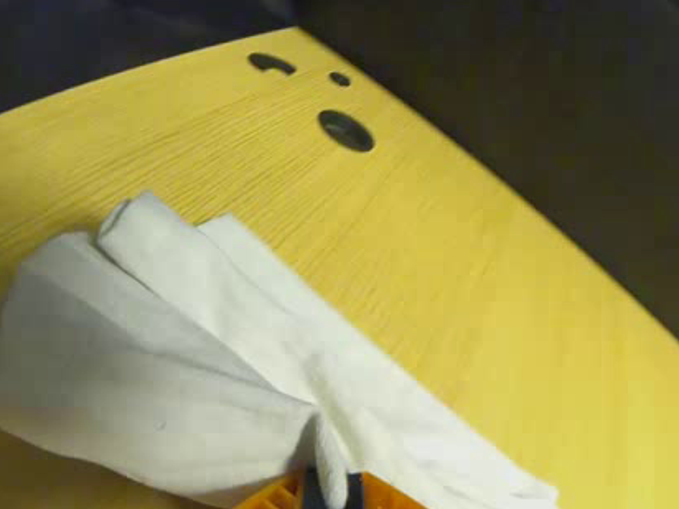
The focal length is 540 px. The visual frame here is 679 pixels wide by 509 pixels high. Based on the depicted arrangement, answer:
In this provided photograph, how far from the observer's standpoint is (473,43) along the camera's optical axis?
0.44 metres

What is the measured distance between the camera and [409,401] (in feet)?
0.82

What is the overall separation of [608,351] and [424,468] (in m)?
0.26

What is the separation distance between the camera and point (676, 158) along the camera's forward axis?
1.307 ft

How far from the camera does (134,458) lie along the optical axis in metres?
0.13

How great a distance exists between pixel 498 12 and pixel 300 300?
338 mm

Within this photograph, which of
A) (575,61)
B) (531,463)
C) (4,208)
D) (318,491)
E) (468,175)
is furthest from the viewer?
(468,175)

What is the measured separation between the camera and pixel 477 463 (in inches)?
9.59

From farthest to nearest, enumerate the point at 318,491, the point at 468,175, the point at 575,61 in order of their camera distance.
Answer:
the point at 468,175, the point at 575,61, the point at 318,491

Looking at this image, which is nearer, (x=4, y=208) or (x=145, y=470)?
(x=145, y=470)

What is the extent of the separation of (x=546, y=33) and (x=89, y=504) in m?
0.48

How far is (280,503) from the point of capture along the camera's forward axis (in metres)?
0.12

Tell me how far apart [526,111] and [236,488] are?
44.4 cm

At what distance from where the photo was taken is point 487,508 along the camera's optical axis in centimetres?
21.9

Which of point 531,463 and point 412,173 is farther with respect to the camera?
point 412,173

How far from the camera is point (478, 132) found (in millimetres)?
502

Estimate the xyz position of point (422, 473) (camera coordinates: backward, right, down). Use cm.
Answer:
(-21.1, 3.6, 10.9)

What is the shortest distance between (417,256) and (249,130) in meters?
0.15

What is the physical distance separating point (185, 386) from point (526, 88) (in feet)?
1.39

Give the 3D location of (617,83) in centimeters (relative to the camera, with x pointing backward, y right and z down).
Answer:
(-38.5, 23.8, -16.5)

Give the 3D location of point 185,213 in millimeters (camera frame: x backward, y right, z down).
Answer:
(-278, -84, -25)

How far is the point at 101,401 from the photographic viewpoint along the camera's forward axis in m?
0.14

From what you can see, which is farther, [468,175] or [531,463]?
[468,175]
